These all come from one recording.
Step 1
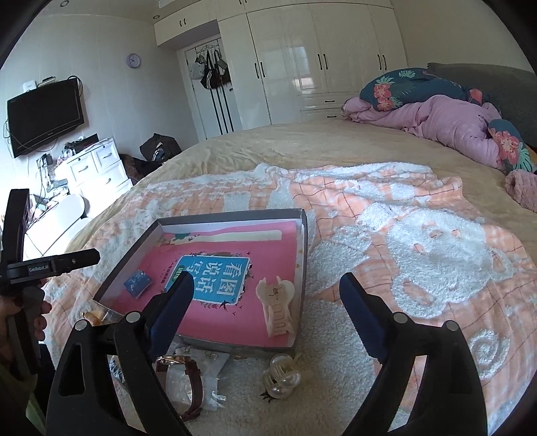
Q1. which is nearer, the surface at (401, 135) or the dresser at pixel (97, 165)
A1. surface at (401, 135)

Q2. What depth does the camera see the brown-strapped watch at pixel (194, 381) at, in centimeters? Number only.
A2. 12.9

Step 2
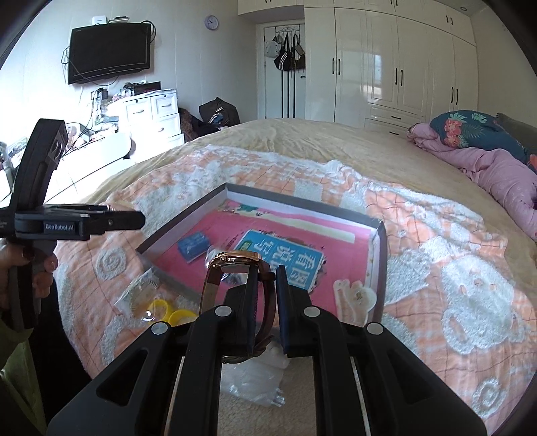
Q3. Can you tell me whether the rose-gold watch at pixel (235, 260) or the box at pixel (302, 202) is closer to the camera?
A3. rose-gold watch

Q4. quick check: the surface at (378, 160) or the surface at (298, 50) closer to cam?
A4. surface at (378, 160)

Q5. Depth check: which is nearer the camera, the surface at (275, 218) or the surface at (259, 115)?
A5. surface at (275, 218)

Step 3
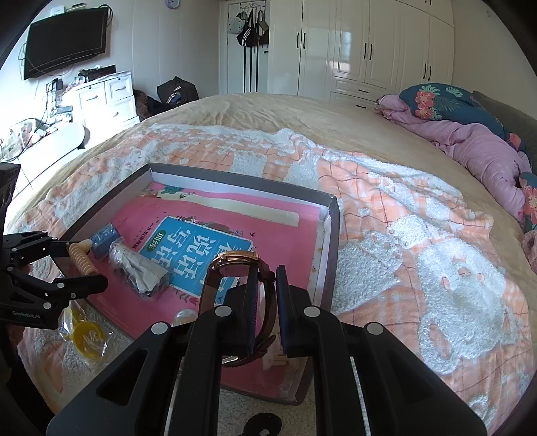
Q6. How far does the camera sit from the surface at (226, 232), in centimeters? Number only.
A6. 23.7

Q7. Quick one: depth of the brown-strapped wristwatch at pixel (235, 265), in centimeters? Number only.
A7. 12.1

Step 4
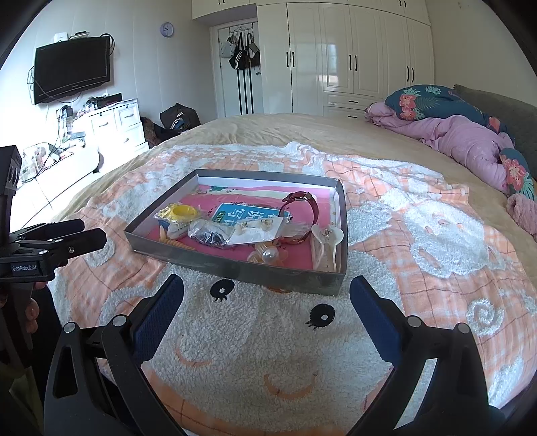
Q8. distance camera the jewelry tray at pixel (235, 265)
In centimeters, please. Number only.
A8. 21.4

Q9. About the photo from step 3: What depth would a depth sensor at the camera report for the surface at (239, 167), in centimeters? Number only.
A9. 37.3

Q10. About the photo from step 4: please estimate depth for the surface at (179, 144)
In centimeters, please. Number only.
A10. 83.6

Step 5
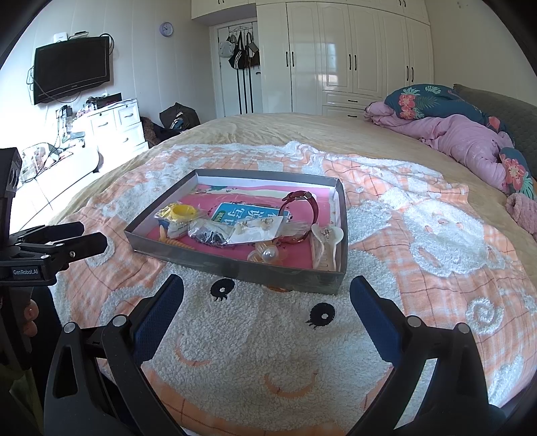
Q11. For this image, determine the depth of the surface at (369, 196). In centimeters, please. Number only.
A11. 37.0

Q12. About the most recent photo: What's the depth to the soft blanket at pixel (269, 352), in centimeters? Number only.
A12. 15.4

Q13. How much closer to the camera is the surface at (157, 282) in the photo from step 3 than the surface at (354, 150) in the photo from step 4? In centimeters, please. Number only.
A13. 51.2

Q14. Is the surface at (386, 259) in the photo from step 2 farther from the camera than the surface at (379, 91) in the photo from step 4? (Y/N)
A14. N

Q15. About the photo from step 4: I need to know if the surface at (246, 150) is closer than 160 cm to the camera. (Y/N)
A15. Y

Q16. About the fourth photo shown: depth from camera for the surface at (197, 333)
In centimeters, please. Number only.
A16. 17.0

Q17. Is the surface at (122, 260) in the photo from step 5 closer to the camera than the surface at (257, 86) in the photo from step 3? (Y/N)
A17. Y

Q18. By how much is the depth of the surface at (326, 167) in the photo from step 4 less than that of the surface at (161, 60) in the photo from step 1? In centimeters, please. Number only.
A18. 160.3

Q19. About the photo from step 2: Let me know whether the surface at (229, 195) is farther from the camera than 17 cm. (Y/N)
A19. Y

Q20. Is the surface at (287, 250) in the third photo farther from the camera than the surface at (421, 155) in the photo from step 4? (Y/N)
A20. N

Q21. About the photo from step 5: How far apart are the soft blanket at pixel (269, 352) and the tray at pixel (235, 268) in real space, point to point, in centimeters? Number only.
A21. 9.8

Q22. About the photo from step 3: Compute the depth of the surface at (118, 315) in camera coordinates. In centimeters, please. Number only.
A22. 14.5

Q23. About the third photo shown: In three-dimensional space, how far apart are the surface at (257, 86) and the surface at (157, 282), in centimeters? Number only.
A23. 340.4

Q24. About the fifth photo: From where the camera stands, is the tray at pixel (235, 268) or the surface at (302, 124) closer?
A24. tray at pixel (235, 268)

